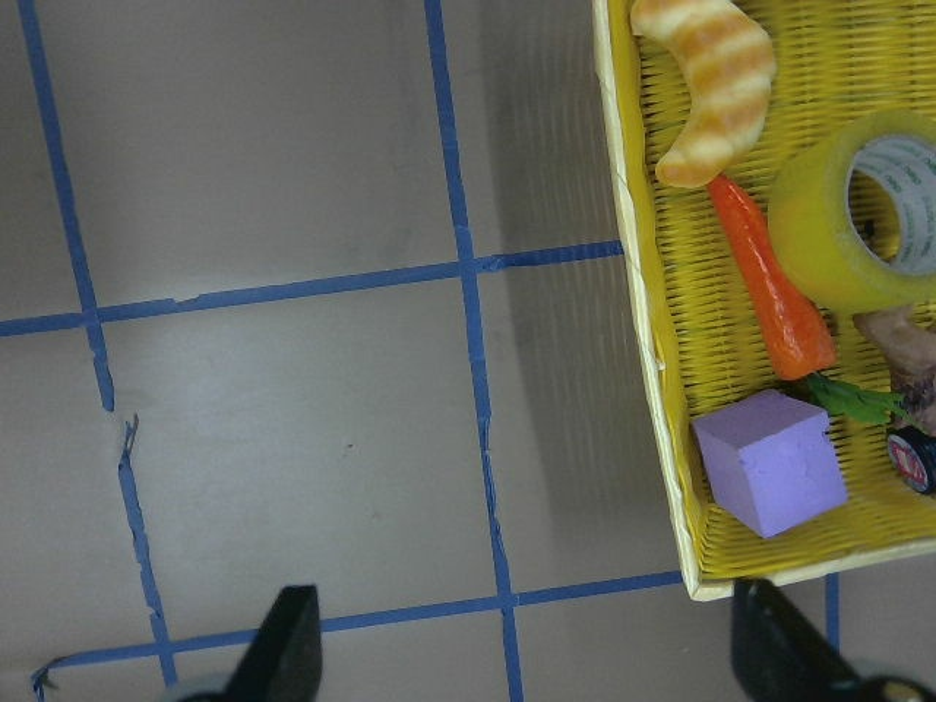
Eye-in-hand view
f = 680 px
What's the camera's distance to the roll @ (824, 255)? I'd say 37.5 centimeters.
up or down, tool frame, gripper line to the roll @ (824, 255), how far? Around 8.9 centimeters up, I think.
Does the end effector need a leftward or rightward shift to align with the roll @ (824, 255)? Hmm, right.
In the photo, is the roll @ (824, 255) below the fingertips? No.
